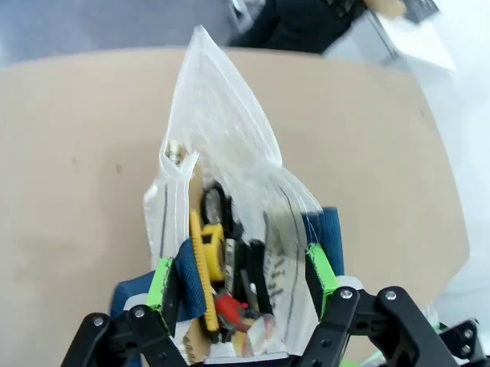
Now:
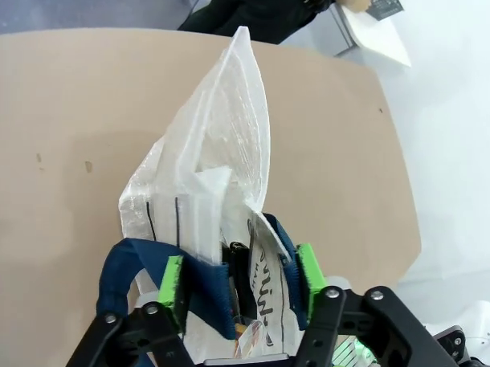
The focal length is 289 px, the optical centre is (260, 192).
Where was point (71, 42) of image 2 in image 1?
[103, 62]
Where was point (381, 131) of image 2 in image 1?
[424, 136]
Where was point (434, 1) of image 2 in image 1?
[469, 0]
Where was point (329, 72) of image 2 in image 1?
[364, 78]
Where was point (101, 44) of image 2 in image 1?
[132, 62]
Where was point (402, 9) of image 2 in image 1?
[439, 12]
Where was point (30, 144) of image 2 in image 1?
[67, 150]
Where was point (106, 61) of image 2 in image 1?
[136, 77]
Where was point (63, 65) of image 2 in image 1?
[97, 82]
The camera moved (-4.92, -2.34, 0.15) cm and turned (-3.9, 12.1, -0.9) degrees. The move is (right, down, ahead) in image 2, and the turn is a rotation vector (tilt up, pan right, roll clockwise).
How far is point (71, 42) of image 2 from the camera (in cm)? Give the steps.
In image 1: (103, 62)
Lens distortion: too large to triangulate
Depth ≈ 27.9 cm
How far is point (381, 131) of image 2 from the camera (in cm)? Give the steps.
In image 1: (424, 136)
Lens distortion: too large to triangulate
Depth ≈ 77.7 cm
